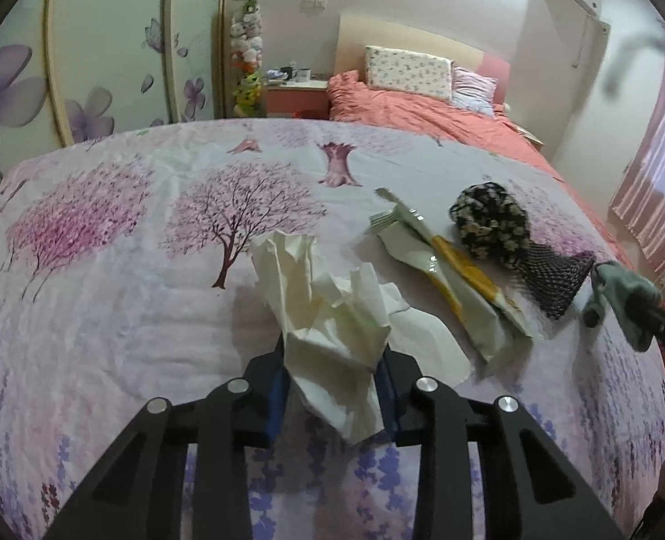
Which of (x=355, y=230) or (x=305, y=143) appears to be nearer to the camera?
(x=355, y=230)

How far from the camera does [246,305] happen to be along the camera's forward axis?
0.149 metres

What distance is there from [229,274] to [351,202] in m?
0.116

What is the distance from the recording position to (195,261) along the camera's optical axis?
164 mm

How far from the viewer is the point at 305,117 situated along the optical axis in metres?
1.617

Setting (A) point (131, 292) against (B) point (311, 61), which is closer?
(A) point (131, 292)

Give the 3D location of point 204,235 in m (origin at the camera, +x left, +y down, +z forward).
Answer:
(0.090, -0.025, 0.180)

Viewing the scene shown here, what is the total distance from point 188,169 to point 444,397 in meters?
0.281

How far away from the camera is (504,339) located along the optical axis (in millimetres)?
131

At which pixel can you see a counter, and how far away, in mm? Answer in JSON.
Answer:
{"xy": [111, 289], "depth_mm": 139}

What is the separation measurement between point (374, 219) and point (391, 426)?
15.6 cm

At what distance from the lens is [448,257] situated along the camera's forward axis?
15.7 centimetres

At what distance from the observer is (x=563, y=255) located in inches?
8.79

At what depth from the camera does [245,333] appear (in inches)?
5.42

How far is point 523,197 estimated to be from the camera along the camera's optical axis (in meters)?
0.290

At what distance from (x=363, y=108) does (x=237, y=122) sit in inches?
42.08

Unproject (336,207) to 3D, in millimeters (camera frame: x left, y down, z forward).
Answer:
(-3, -50, 216)
